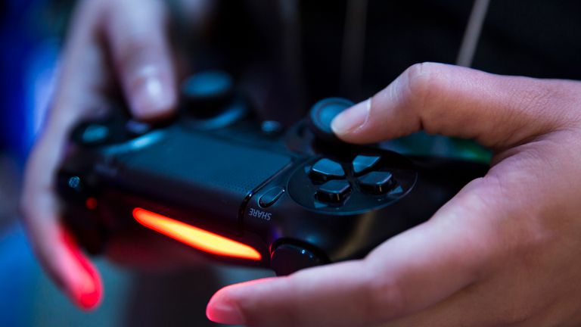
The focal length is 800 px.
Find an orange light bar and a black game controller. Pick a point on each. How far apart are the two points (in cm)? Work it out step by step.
Orange light bar: pixel (195, 236), depth ≈ 25.5 cm
Black game controller: pixel (249, 184), depth ≈ 24.0 cm
Gap in the image plane ≈ 2.5 cm
Depth gap = 25.5 - 24.0 = 1.5 cm
Straight-line distance = √(gap in the image plane² + depth gap²) = √(2.5² + 1.5²) = 2.9 cm
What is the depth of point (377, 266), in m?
0.20
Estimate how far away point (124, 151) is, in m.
0.28
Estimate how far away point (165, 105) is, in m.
0.30
